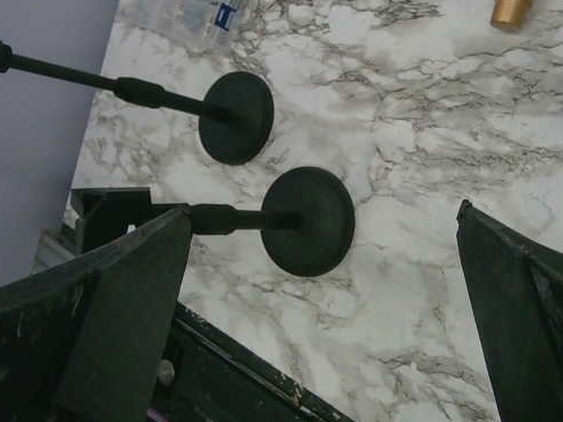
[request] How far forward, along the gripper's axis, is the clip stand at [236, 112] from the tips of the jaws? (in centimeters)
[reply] Roughly 28.5 cm.
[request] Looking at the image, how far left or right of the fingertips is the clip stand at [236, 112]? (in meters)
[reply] Left 0.110 m.
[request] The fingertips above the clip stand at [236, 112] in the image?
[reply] No.
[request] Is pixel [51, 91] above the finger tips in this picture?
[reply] Yes.
